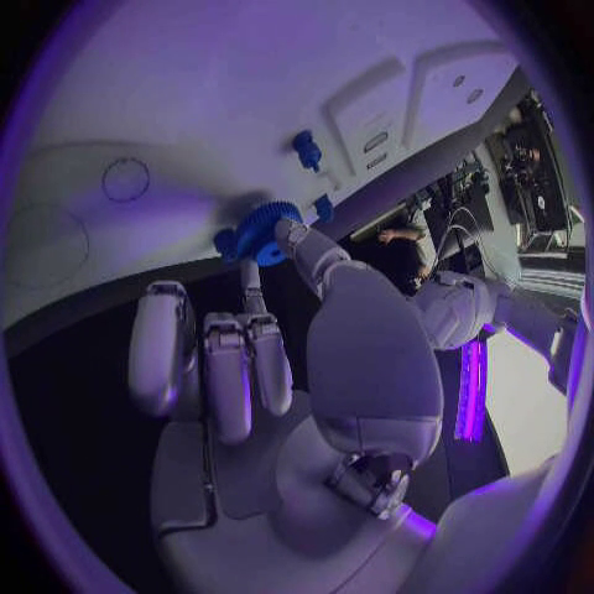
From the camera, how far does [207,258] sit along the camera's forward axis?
6.80 inches

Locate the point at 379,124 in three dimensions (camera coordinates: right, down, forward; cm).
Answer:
(6.4, -10.1, 8.8)

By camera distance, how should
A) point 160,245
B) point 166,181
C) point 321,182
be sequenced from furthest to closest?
point 321,182 → point 160,245 → point 166,181

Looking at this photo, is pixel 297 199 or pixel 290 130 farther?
pixel 297 199

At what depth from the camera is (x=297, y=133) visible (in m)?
0.08

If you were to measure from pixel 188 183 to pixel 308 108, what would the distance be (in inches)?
2.93

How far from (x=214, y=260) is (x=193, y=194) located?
0.11m

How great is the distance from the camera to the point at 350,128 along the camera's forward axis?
85 mm

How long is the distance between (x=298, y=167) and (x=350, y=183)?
0.10 metres

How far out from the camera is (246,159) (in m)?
0.08

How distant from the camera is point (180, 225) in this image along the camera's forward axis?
0.10 m

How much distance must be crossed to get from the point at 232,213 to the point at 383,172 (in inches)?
8.19

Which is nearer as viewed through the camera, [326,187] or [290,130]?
[290,130]

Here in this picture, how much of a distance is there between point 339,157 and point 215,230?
0.12 m

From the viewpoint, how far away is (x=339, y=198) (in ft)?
0.72

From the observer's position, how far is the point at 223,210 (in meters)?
0.12

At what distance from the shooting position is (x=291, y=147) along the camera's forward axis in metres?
0.09

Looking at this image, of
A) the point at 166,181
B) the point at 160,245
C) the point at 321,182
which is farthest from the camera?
the point at 321,182

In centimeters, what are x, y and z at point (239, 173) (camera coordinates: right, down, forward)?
(-3.4, -6.2, 9.2)

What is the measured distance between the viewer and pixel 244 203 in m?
0.12

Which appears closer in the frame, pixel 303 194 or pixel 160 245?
pixel 160 245

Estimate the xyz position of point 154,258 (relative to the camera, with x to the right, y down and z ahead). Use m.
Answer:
(-0.114, -0.024, 0.107)
